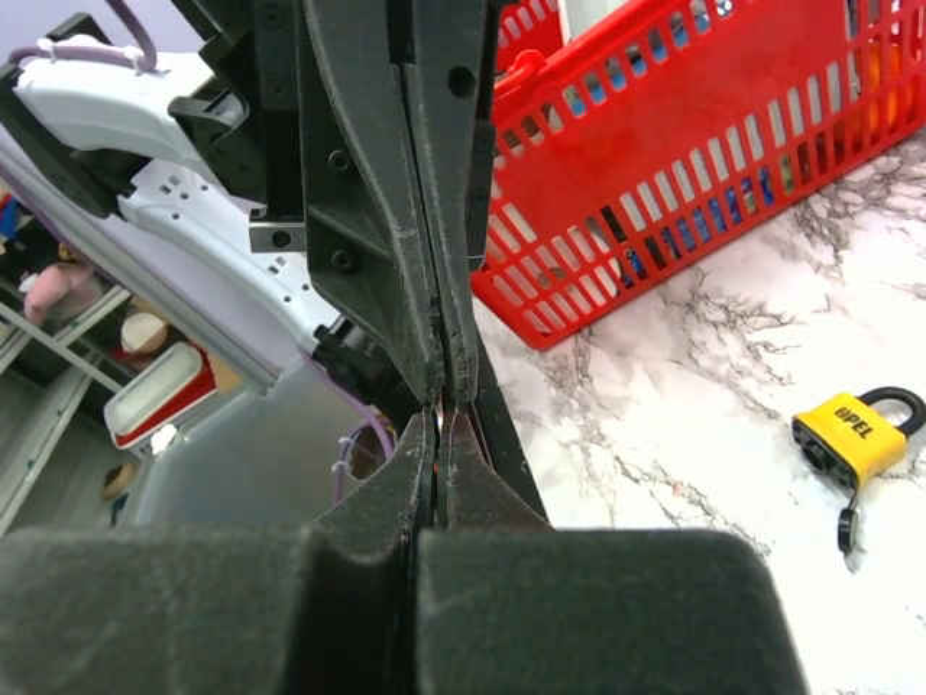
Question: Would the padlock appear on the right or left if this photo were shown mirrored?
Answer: Left.

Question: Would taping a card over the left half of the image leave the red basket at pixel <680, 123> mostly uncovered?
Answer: Yes.

